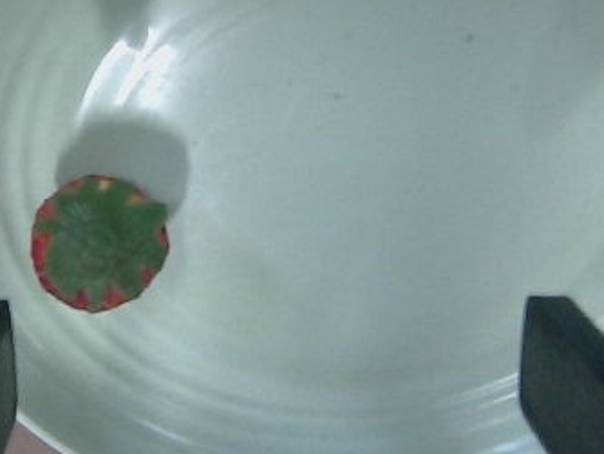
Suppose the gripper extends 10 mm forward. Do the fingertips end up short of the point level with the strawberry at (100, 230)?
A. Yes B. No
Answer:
A. Yes
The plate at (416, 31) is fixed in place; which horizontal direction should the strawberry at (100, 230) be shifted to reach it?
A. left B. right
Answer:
B. right
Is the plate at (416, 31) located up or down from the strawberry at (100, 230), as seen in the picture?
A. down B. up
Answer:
B. up
